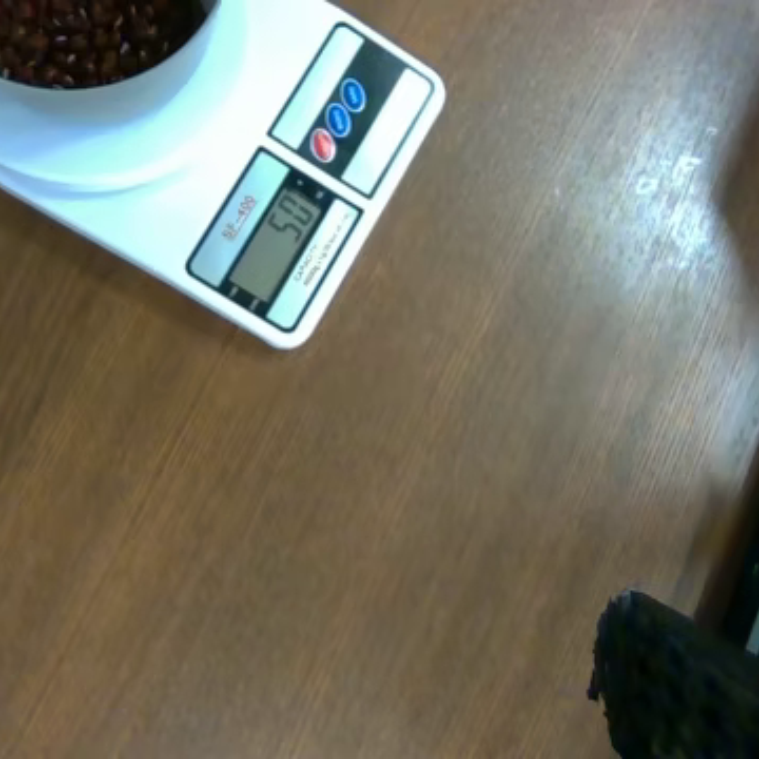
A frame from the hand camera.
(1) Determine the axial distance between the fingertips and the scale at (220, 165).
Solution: 24.5 cm
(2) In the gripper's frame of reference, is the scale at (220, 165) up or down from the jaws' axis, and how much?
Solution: up: 2.4 cm
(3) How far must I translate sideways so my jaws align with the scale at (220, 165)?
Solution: left: 3.1 cm
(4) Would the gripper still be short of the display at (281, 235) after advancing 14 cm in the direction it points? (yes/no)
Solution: yes
